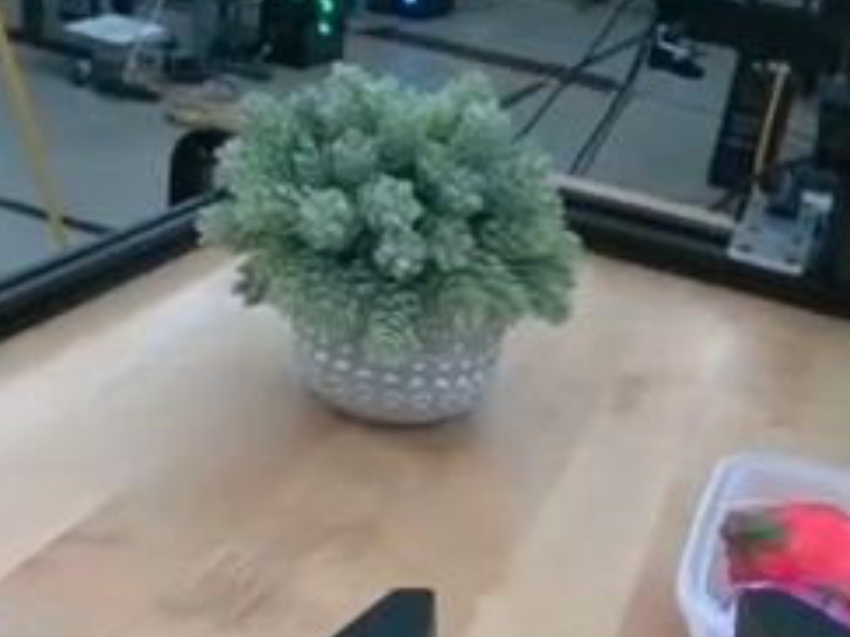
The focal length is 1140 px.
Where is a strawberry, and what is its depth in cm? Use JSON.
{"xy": [799, 544], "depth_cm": 36.7}
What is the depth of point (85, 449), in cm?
43.6
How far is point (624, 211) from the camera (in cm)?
80.7
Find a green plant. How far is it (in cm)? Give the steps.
Location: (393, 225)
Endpoints: (231, 251), (549, 168)
Size in pixels = √((549 - 231)² + (251 - 168)²) = 329 px
Real size ≈ 13.1 cm
Distance from the camera = focal length · real size / size in pixels = 1140 · 13.1 / 329 = 45.4 cm
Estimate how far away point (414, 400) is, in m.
0.478
